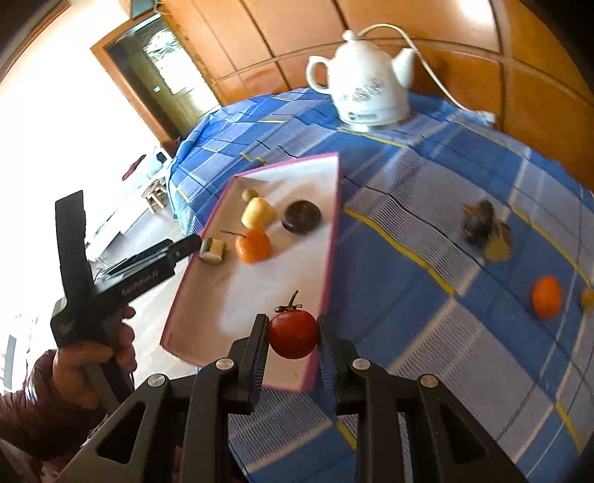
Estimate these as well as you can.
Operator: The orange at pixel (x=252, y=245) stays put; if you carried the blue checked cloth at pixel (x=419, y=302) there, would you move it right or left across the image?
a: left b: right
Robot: a
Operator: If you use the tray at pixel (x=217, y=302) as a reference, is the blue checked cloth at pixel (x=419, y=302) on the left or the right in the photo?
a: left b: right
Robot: b
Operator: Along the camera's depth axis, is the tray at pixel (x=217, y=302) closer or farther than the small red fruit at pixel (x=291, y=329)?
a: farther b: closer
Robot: a
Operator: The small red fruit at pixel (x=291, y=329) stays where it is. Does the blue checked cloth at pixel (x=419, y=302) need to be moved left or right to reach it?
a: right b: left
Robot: b
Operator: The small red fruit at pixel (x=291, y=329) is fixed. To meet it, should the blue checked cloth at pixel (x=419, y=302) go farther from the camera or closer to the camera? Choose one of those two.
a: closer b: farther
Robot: a
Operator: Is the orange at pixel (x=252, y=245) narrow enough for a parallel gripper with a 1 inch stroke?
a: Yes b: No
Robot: b
